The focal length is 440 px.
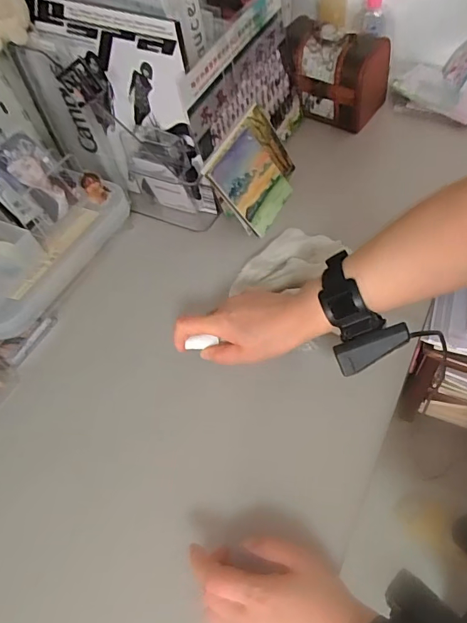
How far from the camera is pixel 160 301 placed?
56.9cm

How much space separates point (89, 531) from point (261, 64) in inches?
22.72

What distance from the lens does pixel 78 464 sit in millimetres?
474

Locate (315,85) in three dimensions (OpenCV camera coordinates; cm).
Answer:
(13.0, -32.4, 66.4)

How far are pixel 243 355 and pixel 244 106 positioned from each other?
0.345 m

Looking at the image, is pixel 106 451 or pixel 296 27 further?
pixel 296 27

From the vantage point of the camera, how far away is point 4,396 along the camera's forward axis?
501 mm

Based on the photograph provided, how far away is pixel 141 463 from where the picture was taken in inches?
18.80

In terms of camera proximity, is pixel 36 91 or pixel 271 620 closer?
pixel 271 620

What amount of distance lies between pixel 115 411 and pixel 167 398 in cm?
5.4

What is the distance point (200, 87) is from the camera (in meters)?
0.507

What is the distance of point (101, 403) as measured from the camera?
1.637ft

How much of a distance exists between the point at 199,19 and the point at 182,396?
0.411 metres

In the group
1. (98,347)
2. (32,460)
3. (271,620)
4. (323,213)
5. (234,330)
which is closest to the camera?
(271,620)

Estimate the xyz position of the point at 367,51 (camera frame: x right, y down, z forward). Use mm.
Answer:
(194, -355, 619)

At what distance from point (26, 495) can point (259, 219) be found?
15.66 inches

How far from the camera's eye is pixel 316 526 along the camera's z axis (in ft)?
1.207

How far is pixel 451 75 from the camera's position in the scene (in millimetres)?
676

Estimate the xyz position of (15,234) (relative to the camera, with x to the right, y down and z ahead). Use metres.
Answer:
(-0.212, -0.072, 0.523)

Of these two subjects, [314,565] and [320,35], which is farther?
[320,35]

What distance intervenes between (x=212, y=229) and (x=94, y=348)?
20.7cm

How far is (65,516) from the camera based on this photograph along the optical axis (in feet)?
1.483

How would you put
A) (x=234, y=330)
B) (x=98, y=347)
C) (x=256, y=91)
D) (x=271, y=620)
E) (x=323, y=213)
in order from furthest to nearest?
1. (x=323, y=213)
2. (x=256, y=91)
3. (x=98, y=347)
4. (x=234, y=330)
5. (x=271, y=620)
